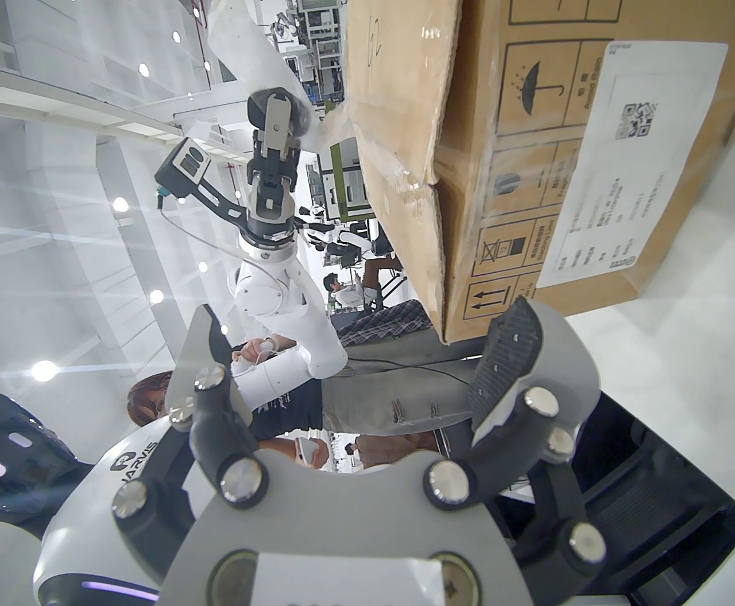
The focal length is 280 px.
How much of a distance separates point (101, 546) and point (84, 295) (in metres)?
4.92

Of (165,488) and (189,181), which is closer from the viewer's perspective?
(165,488)

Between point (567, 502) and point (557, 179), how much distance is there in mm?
139

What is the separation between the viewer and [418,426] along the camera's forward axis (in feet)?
2.70

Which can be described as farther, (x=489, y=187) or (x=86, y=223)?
(x=86, y=223)

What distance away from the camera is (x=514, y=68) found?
97 millimetres

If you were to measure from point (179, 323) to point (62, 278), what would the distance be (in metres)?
1.84

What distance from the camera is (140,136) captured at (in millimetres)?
4447

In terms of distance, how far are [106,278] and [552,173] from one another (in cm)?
543.3

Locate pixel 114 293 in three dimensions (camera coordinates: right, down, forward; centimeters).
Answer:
(-370.2, -1.0, 405.8)

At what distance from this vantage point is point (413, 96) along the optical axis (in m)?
0.13

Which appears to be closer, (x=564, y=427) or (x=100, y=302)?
(x=564, y=427)

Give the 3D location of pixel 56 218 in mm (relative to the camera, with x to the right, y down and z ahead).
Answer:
(-3963, -1000, 3355)

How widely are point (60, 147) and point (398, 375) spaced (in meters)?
5.32

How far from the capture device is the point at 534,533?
60 mm

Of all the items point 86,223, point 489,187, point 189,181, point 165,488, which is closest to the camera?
point 165,488

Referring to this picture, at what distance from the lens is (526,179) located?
129 millimetres

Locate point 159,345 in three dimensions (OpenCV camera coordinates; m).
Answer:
(-3.428, 0.892, 4.691)

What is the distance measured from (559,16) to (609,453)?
824 mm

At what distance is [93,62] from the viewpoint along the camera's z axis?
339.1cm

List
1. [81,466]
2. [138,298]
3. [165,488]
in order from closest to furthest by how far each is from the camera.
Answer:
[165,488] → [81,466] → [138,298]

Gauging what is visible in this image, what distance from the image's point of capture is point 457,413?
32.39 inches

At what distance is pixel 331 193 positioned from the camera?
2092mm
